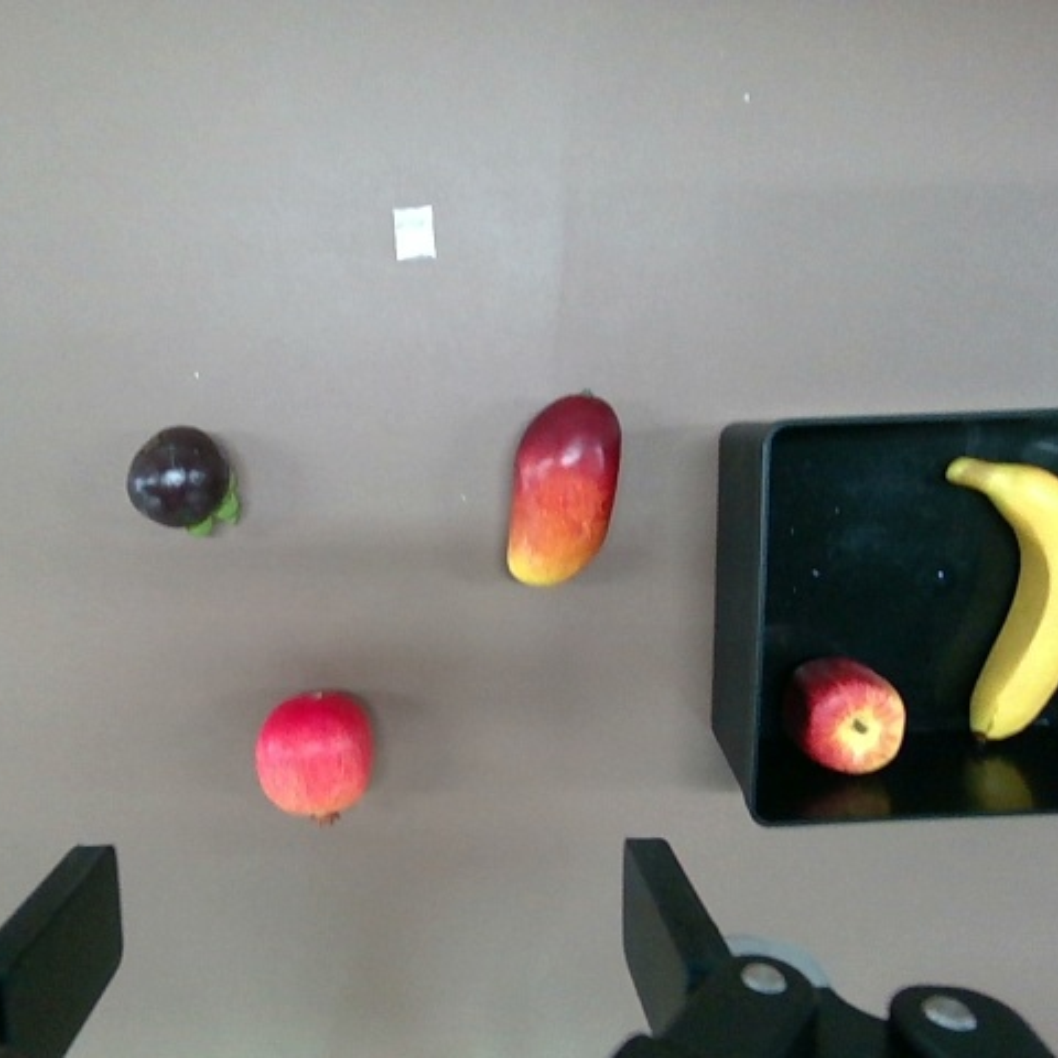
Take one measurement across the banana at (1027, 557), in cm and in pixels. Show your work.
Physical size ≈ 16.6 cm
Opposite edges: (1018, 462), (1042, 708)
Size in pixels = √((1042 - 1018)² + (708 - 462)²) = 247 px
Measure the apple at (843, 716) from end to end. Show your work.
Physical size ≈ 7.0 cm
Opposite edges: (819, 764), (868, 667)
Size in pixels = √((868 - 819)² + (764 - 667)²) = 109 px
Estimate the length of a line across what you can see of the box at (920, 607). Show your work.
Physical size ≈ 25.2 cm
Opposite edges: (920, 417), (920, 816)
Size in pixels = 816 - 417 = 399 px
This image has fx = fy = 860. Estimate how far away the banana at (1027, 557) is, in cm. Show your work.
Depth = focal length × physical size / size in pixels = 860 × 16.6 / 247 = 57.8 cm
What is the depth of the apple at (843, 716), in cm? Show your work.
Depth = focal length × physical size / size in pixels = 860 × 7.0 / 109 = 55.2 cm
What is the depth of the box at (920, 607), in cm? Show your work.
Depth = focal length × physical size / size in pixels = 860 × 25.2 / 399 = 54.3 cm
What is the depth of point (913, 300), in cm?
53.8
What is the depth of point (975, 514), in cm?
56.7
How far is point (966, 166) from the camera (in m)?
0.521
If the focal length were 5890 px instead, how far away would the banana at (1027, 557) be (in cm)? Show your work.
Depth = focal length × physical size / size in pixels = 5890 × 16.6 / 247 = 395.8 cm
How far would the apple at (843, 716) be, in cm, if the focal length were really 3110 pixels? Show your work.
Depth = focal length × physical size / size in pixels = 3110 × 7.0 / 109 = 199.7 cm
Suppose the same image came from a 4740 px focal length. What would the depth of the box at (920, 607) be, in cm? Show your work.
Depth = focal length × physical size / size in pixels = 4740 × 25.2 / 399 = 299.4 cm
